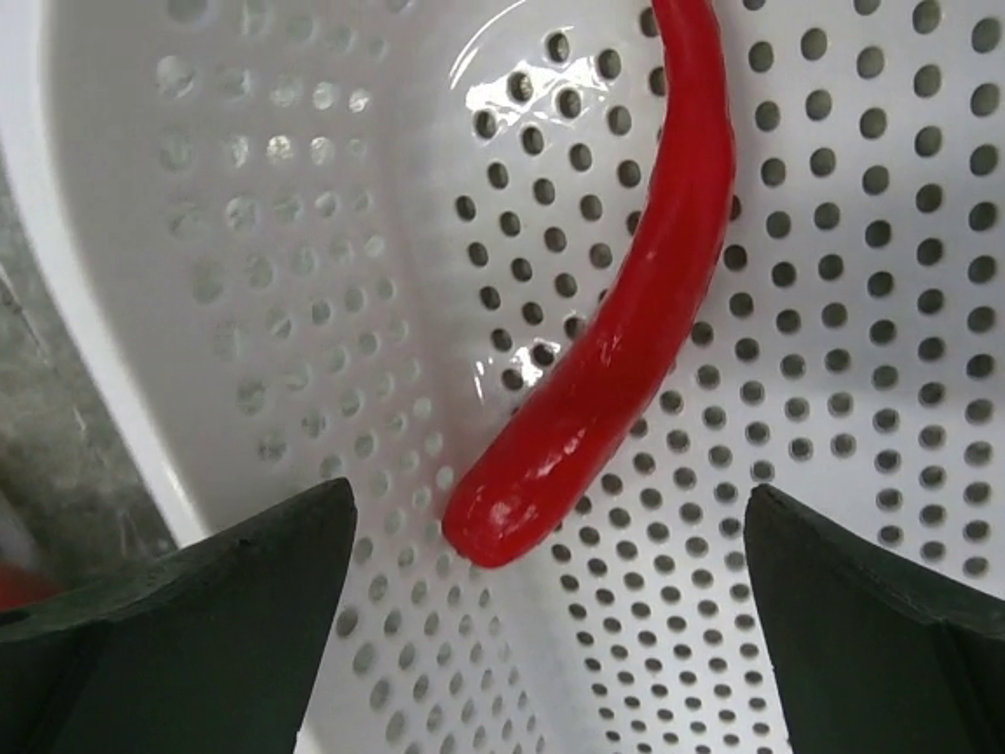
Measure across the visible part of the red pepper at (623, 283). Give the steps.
Real size ≈ 13.0 cm
Edges: (510, 560), (720, 48)
Apparent size = sqrt((720 - 510)^2 + (560 - 48)^2) = 553 px
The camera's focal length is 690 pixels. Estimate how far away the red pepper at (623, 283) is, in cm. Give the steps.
Depth = focal length * real size / apparent size = 690 * 13.0 / 553 = 16.2 cm
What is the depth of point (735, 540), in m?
0.200
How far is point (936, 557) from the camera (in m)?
0.188
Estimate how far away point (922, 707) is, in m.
0.071
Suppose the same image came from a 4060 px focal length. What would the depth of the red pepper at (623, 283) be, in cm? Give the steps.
Depth = focal length * real size / apparent size = 4060 * 13.0 / 553 = 95.4 cm
